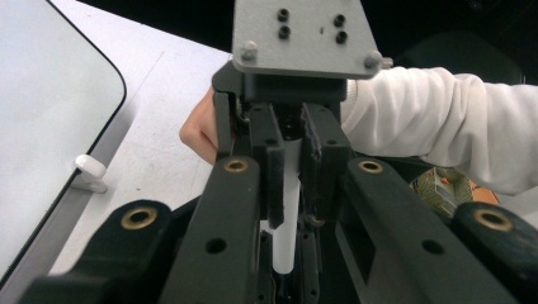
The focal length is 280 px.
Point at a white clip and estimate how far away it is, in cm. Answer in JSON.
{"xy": [88, 180], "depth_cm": 21.5}
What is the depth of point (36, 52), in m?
0.207
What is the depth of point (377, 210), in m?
0.061
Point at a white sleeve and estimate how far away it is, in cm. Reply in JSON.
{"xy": [443, 117], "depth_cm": 31.5}
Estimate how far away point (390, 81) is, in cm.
28.2
